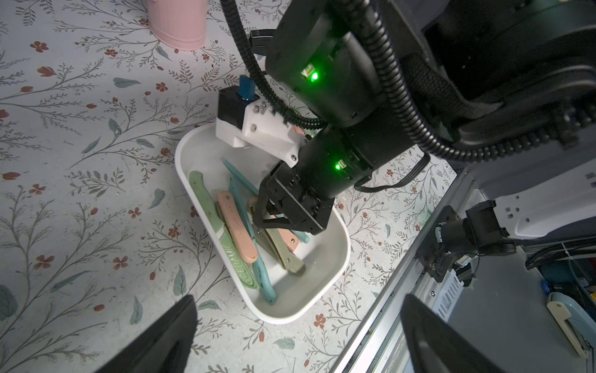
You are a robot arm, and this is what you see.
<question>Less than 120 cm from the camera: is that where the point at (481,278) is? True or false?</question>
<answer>True.</answer>
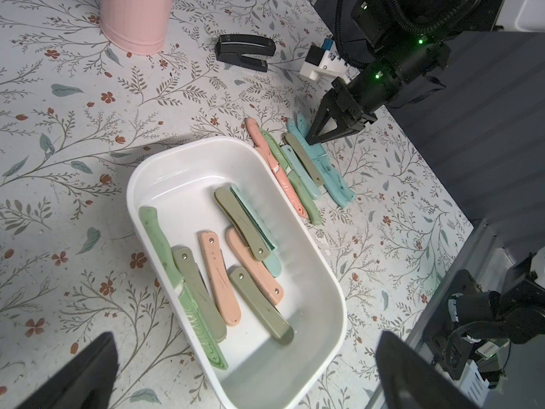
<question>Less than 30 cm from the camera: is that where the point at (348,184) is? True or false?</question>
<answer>False.</answer>
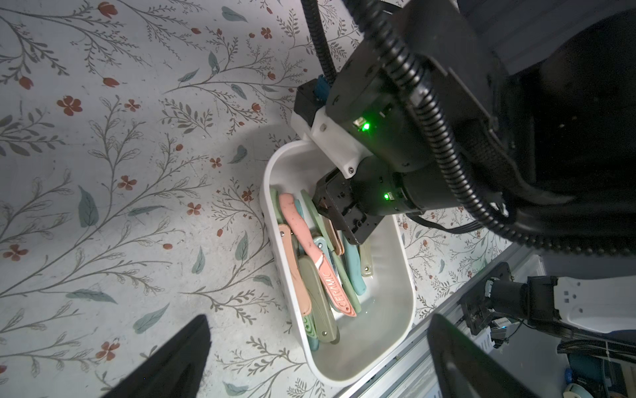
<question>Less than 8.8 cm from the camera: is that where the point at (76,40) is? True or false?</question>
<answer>False.</answer>
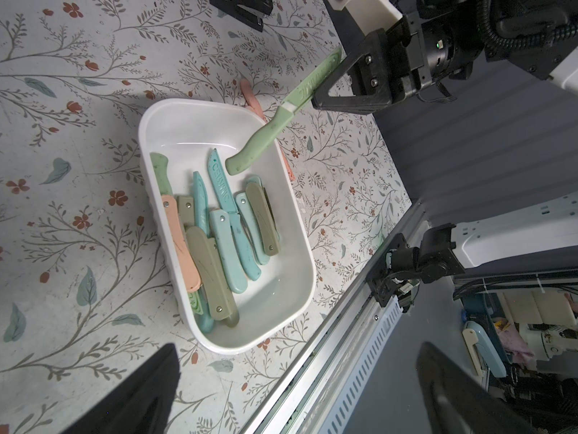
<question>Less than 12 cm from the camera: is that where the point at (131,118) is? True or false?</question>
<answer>False.</answer>
